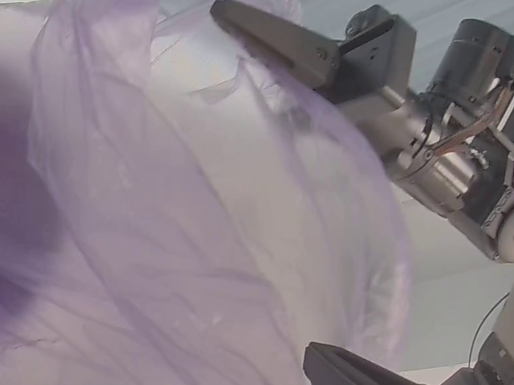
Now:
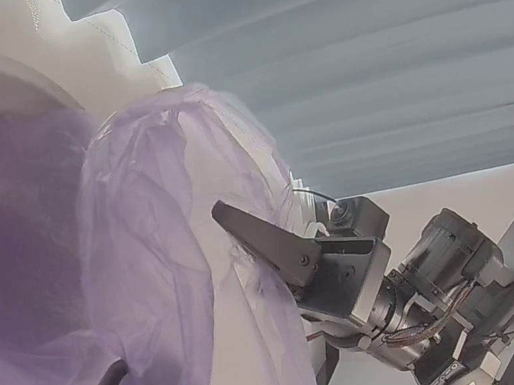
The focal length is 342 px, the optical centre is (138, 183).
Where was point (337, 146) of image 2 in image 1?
hidden
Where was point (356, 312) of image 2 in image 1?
moved
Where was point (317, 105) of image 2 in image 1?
hidden
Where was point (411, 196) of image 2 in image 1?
hidden
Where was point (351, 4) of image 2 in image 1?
out of view
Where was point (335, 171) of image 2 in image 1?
hidden
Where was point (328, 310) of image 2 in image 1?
moved
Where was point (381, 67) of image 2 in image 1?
out of view
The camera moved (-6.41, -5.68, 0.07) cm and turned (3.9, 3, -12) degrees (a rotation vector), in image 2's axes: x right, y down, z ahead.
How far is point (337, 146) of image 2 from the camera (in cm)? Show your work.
Match in image 1: hidden, so can't triangulate
Estimated depth ≈ 118.7 cm
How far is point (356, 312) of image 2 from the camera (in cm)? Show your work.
Match in image 1: it moved, so can't triangulate
Estimated depth ≈ 16.5 cm
